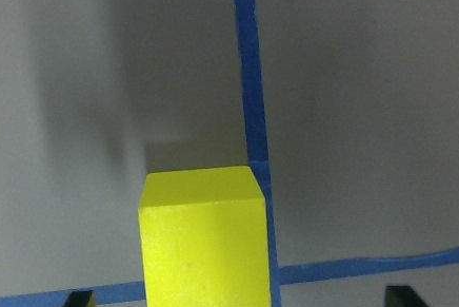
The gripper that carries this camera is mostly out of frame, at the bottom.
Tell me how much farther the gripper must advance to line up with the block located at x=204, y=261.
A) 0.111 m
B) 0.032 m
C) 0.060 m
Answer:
B
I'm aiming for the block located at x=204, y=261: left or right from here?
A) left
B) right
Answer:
A
